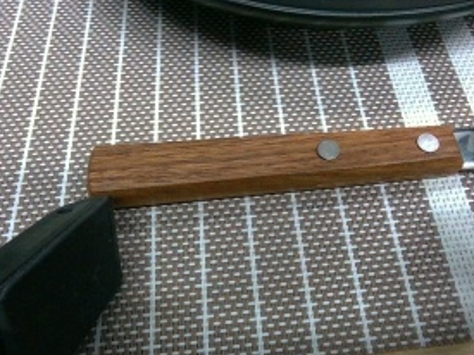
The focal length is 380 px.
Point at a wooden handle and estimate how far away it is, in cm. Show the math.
Pixel: (150, 174)
Opposite edges: (88, 177), (459, 155)
Size in the image = sqrt((459 - 88)^2 + (177 - 155)^2) = 372 px
True size ≈ 9.7 cm
Distance from the camera = focal length * true size / size in the image = 380 * 9.7 / 372 = 9.9 cm
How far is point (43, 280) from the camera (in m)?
0.061
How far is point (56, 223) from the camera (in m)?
0.071
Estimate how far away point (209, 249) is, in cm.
9.9
